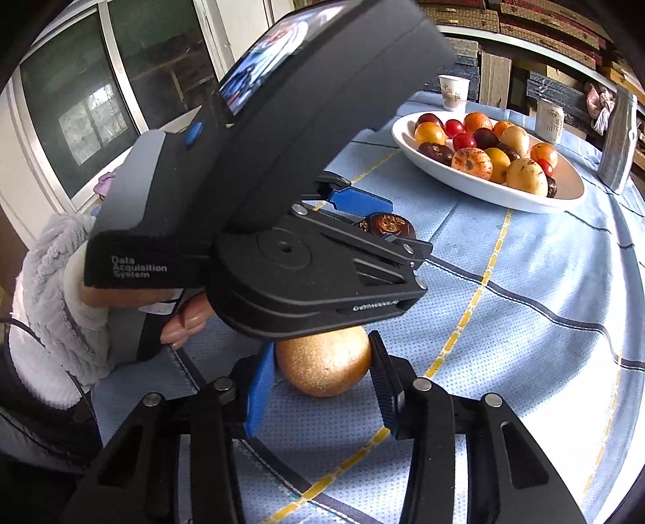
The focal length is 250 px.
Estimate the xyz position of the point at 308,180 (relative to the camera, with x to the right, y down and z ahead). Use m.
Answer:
(-0.004, -0.022, 0.055)

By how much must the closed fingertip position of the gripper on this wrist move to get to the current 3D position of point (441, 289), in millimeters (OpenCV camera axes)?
(76, -27, 22)

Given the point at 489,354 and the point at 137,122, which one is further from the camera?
the point at 137,122

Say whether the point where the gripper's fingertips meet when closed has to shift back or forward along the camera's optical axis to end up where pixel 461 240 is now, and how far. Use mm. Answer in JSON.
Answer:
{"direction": "forward", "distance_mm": 46}

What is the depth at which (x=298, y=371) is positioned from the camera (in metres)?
0.10

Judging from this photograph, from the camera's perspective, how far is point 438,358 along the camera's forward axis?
12.1 centimetres

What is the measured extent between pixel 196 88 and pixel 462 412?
1.59 metres

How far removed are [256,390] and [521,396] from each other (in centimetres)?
13.5

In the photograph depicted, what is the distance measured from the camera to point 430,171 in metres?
0.20

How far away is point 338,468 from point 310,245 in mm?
97

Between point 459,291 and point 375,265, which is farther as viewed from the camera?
point 459,291

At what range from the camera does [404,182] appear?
0.777 ft

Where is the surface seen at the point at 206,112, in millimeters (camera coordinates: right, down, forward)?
(-38, -52, 61)

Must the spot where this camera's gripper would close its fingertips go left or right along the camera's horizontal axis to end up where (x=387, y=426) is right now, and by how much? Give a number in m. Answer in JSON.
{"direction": "right", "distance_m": 0.021}

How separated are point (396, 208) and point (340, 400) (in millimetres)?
167

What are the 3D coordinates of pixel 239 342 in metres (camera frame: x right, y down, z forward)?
(-0.051, 0.041, 0.140)

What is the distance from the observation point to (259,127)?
0.04 m

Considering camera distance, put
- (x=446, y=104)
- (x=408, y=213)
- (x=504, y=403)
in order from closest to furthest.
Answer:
1. (x=504, y=403)
2. (x=408, y=213)
3. (x=446, y=104)

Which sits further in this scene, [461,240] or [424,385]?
[461,240]

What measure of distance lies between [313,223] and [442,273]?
4.51 inches

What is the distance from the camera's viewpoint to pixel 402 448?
89 mm

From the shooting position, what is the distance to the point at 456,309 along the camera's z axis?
0.14 metres

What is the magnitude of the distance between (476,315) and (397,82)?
138 mm

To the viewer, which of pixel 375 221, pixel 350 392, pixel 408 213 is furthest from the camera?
pixel 408 213

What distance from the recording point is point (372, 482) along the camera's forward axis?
0.260ft

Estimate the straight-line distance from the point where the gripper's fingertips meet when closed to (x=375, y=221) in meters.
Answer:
0.08

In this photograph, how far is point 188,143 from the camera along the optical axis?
62 millimetres
